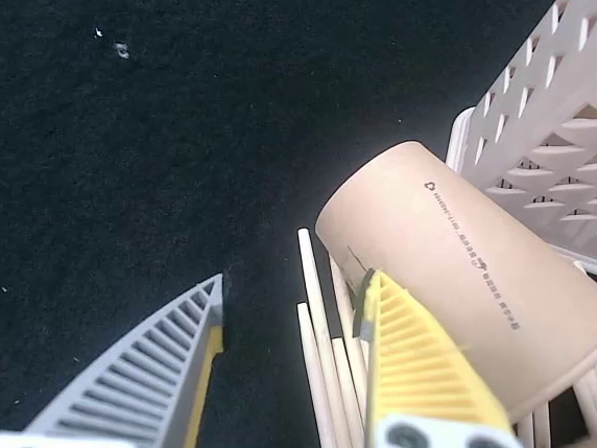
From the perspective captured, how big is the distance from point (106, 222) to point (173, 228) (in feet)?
0.09

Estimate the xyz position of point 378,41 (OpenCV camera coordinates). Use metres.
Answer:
(0.043, -0.098, 0.257)

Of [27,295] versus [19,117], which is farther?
[19,117]

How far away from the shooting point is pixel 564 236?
20.0cm

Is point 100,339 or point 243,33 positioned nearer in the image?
point 100,339

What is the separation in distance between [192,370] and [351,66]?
19.7cm

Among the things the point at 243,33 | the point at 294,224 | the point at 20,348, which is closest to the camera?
the point at 20,348

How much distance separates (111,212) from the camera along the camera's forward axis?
0.643ft

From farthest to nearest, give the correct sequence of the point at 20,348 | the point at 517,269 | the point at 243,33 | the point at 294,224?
the point at 243,33, the point at 294,224, the point at 20,348, the point at 517,269

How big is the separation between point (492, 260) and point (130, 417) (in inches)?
4.28

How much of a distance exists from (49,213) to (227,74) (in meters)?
0.11

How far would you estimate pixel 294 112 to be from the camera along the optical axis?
23.0 cm

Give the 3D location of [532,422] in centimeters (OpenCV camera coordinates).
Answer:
(8.6, 7.3, 17.9)

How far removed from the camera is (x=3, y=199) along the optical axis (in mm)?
192

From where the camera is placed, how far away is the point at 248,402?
173 mm

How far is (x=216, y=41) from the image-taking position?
242 millimetres

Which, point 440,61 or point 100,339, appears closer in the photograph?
point 100,339

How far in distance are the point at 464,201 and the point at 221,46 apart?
0.15 m

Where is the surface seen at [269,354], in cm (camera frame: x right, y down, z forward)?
(-1.1, 5.0, 18.1)

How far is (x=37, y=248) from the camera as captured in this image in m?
0.19

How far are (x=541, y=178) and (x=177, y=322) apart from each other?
0.458ft

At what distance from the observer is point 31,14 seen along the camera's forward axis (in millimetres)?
233

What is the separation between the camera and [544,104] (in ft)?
0.51
